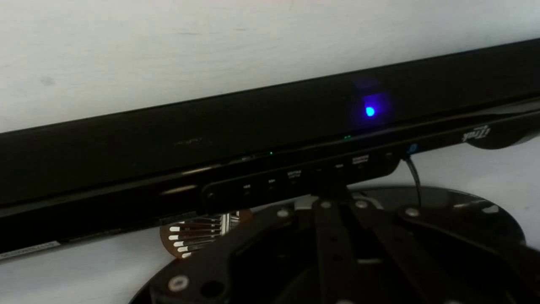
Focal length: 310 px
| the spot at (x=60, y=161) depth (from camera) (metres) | 0.153 |
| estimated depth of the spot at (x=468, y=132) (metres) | 0.178 |
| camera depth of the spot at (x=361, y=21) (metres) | 0.236 |
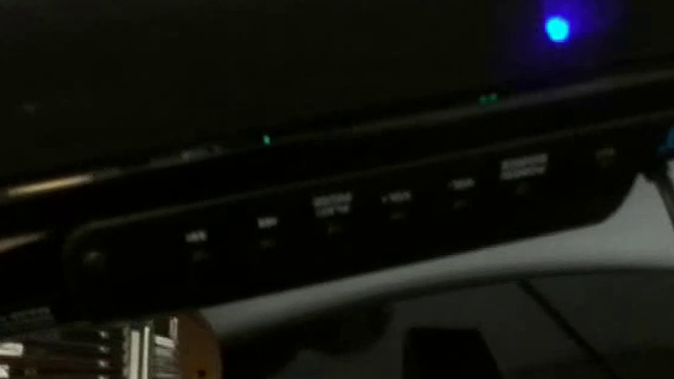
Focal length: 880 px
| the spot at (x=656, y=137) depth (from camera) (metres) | 0.175 |
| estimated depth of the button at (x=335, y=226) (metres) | 0.164 |
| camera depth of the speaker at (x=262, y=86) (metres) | 0.163 |
